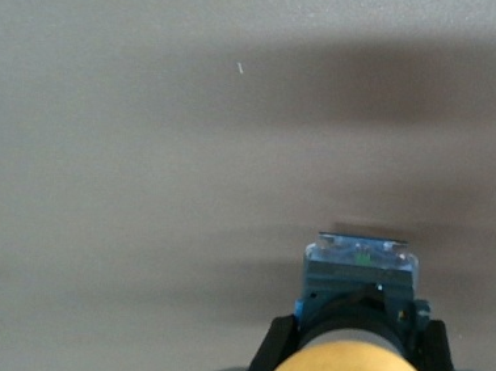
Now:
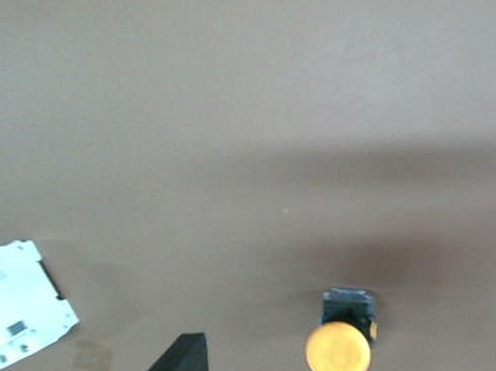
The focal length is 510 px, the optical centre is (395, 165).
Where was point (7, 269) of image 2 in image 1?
out of view
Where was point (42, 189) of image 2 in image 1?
out of view
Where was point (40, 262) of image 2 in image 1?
out of view
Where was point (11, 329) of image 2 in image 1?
out of view
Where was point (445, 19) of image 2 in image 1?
out of view
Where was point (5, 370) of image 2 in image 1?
out of view
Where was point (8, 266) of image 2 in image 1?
out of view
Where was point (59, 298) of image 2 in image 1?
out of view
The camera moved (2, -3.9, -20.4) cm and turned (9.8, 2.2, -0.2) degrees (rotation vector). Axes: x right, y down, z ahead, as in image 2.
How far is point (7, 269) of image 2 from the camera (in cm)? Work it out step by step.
In image 1: out of view, so can't triangulate
Estimated depth ~ 36.0 cm
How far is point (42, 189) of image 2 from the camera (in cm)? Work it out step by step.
In image 1: out of view, so can't triangulate
Estimated depth ~ 38.2 cm
